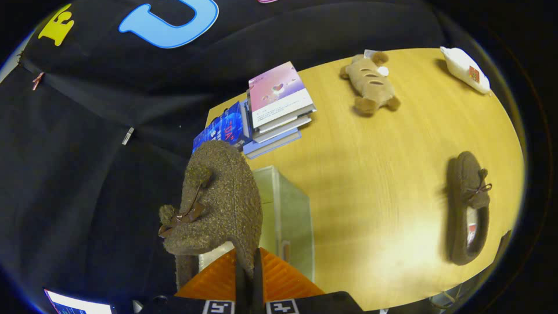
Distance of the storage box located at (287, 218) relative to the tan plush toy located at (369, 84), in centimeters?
40.3 cm
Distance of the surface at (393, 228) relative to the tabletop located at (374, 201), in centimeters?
7.8 cm
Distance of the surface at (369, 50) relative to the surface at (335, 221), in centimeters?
53.7 cm
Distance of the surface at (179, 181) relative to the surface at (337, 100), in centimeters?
90.5 cm
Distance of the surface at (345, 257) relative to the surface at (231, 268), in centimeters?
30.5 cm
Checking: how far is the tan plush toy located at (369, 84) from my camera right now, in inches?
15.9 in
